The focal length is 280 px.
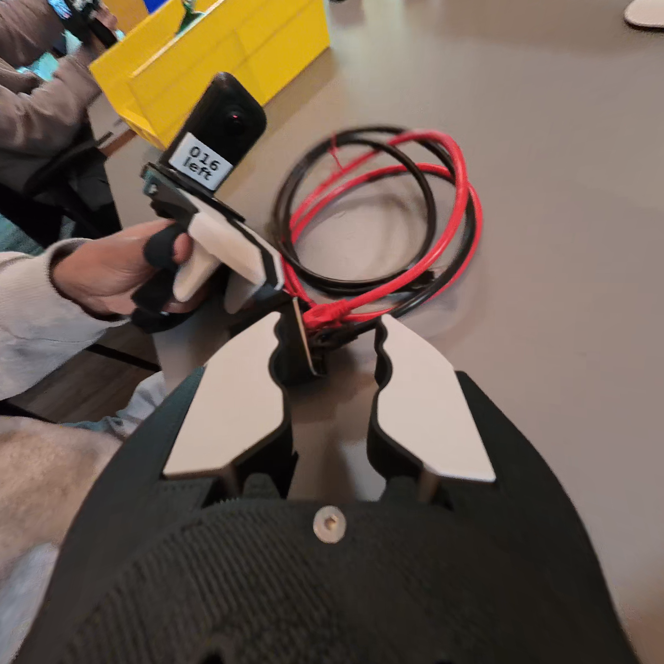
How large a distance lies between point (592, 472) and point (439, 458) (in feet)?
0.36

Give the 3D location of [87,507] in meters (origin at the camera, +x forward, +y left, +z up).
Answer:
(0.056, 0.049, -0.035)

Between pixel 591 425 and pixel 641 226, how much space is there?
12.3 centimetres

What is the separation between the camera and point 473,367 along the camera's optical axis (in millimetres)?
158

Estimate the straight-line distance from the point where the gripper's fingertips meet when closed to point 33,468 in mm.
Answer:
306

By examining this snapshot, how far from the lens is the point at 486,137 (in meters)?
0.23

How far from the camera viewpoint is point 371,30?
38.1 cm

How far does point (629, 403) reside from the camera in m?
0.13

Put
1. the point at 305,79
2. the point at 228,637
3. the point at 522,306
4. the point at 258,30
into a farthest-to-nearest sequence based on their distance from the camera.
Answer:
1. the point at 305,79
2. the point at 258,30
3. the point at 522,306
4. the point at 228,637

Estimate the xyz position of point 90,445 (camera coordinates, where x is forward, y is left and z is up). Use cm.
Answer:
(27.1, 23.4, -11.1)

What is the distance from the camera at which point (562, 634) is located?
3.9 cm

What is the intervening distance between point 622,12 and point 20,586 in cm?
61.9

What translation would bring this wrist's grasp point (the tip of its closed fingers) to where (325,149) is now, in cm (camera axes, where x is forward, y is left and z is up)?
(10.1, 0.5, 15.4)

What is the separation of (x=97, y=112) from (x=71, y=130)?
150 mm

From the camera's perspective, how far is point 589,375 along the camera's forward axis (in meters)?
0.14

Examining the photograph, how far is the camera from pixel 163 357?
0.24 meters

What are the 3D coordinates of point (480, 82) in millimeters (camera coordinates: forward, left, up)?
(261, -139, 234)

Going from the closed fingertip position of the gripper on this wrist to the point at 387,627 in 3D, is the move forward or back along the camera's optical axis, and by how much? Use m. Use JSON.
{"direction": "back", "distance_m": 0.106}

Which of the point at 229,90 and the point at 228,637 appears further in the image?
the point at 229,90

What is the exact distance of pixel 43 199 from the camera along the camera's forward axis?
2.651 feet

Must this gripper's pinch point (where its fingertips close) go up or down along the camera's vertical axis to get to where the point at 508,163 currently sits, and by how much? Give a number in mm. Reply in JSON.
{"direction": "up", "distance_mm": 120}

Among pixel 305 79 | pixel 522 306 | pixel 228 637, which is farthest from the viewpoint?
pixel 305 79

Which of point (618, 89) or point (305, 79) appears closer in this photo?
point (618, 89)

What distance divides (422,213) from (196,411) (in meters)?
0.21

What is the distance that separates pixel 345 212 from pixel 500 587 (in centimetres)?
25.2

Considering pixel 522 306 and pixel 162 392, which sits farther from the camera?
pixel 162 392

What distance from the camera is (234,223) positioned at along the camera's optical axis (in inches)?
8.14
